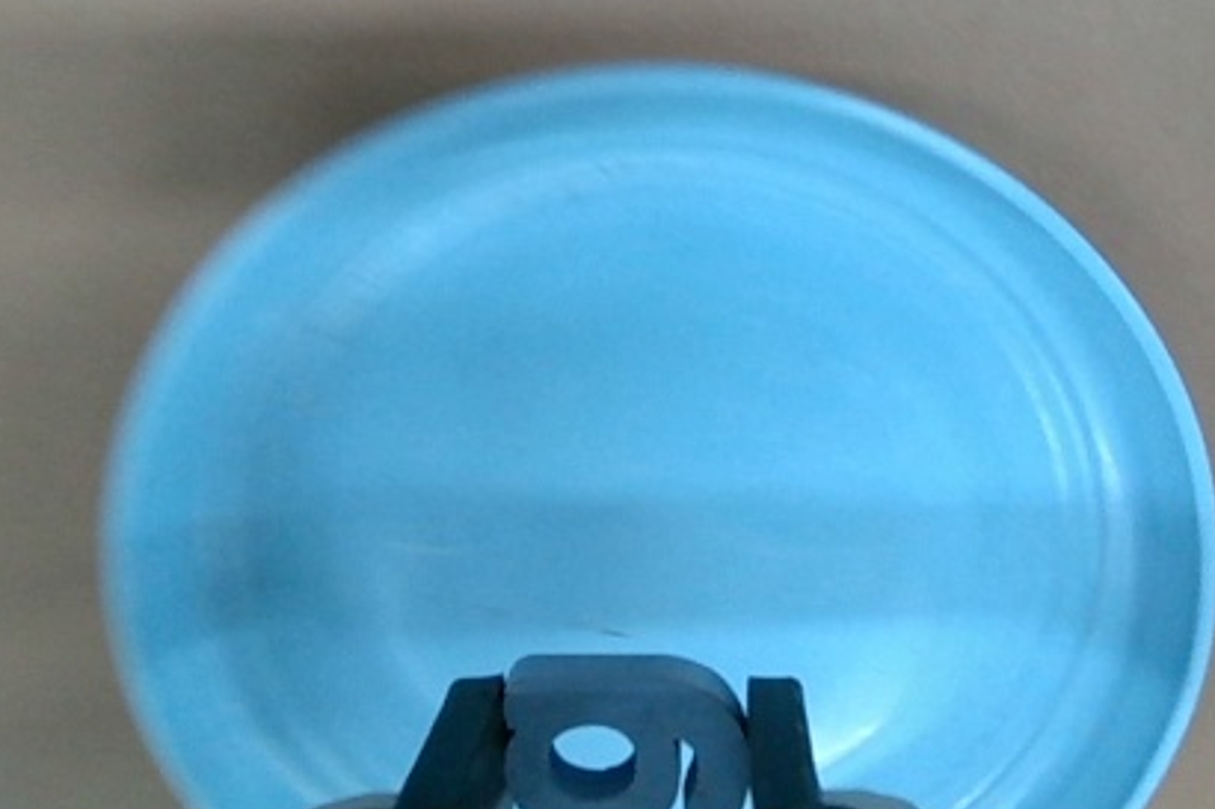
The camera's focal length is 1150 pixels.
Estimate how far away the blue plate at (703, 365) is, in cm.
19.8
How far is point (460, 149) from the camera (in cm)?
18.7
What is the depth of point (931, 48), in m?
0.20
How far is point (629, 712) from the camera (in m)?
0.14
